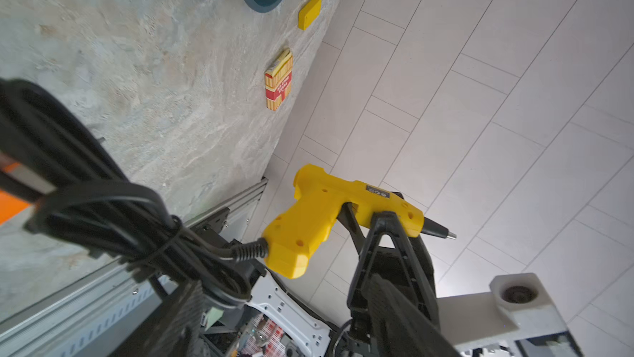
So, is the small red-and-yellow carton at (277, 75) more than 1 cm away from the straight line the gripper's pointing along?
yep
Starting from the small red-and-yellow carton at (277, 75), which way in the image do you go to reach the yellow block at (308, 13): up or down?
up
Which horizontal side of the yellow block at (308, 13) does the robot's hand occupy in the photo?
left
